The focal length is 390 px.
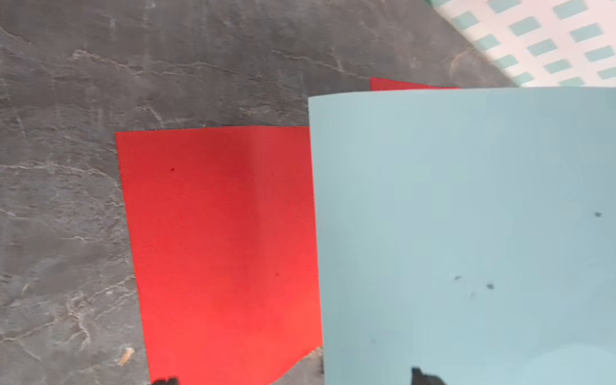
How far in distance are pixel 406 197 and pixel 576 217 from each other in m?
0.07

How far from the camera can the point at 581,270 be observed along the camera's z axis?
0.479ft

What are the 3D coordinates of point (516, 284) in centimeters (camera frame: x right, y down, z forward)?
(7.4, 3.1, 14.2)

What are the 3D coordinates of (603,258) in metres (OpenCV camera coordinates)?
(0.108, 0.023, 0.148)

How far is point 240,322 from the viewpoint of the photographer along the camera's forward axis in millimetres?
235

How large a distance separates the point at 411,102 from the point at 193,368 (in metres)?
0.17

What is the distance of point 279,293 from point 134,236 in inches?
3.97

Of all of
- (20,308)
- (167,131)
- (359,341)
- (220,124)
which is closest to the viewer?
(359,341)

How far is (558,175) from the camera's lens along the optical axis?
5.98 inches

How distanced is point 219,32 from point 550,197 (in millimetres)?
201

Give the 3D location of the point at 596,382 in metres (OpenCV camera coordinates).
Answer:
(0.097, 0.060, 0.135)

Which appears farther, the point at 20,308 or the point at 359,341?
the point at 20,308

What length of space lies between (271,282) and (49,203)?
0.13 metres

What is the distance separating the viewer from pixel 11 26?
0.557ft

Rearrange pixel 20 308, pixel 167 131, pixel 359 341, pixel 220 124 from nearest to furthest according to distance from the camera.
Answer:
pixel 359 341 → pixel 20 308 → pixel 167 131 → pixel 220 124

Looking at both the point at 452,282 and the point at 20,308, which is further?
the point at 20,308

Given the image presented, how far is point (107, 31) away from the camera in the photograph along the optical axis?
0.20 meters

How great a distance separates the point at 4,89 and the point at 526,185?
22.4 cm

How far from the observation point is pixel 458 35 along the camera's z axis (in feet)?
1.52

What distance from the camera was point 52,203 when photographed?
0.576ft

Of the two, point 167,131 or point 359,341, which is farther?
point 167,131

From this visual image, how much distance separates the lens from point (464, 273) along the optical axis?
141mm

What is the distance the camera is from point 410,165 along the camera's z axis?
0.14 meters
